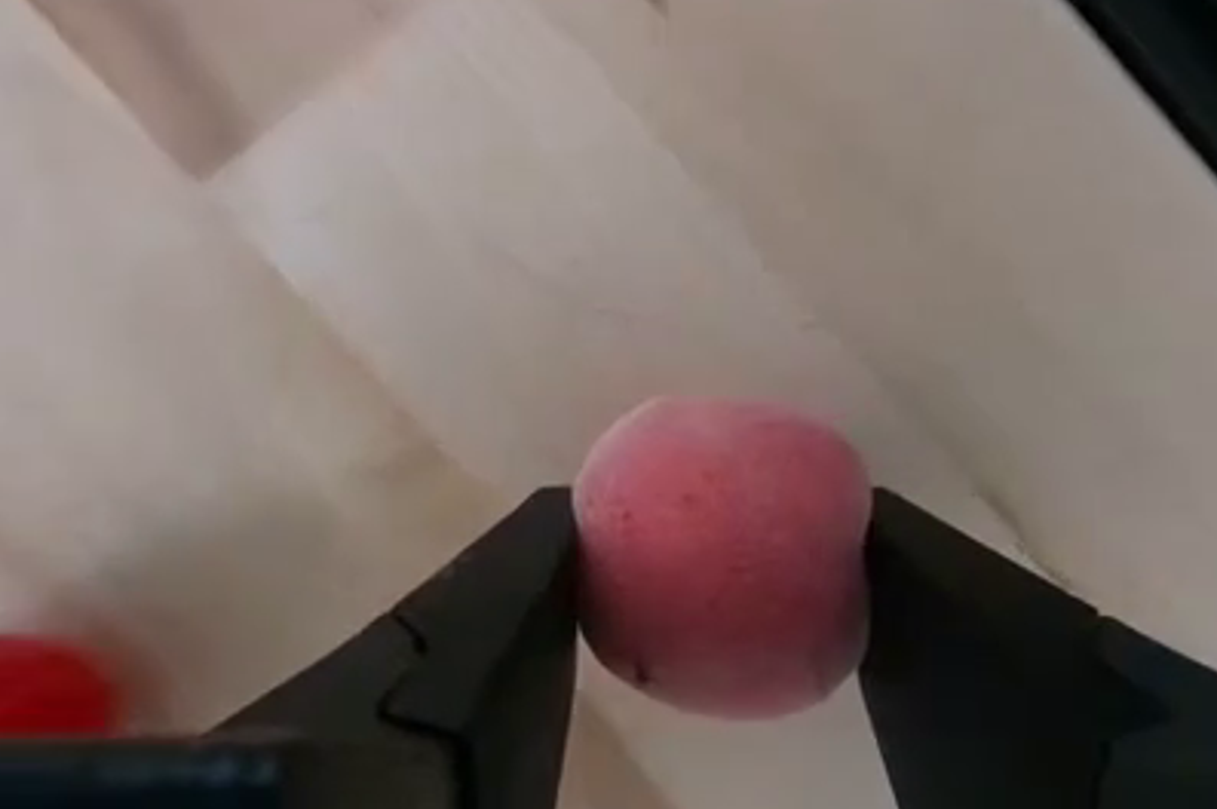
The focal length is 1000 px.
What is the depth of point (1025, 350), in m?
0.12
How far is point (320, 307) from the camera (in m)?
0.11
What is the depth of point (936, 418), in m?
0.12
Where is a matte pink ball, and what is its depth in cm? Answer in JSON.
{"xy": [724, 485], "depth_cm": 9.2}
